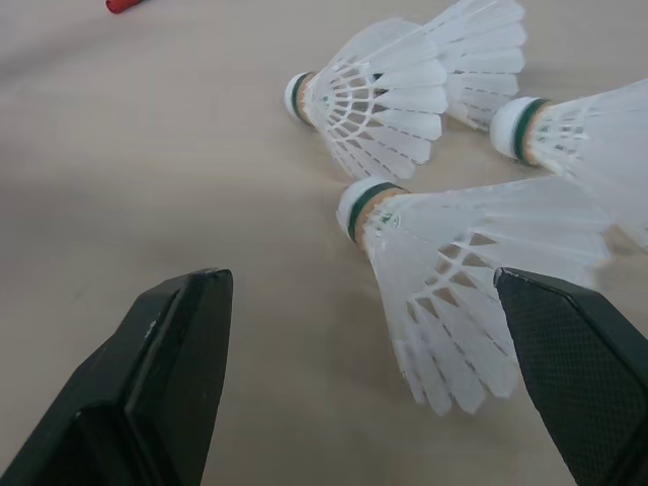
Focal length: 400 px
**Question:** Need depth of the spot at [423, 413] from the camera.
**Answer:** 0.103 m.

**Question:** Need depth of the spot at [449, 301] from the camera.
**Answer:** 0.116 m.

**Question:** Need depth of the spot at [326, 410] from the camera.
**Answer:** 0.100 m.

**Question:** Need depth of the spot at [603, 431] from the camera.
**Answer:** 0.064 m.

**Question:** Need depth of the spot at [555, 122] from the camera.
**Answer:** 0.150 m.

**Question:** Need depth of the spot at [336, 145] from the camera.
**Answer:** 0.178 m.

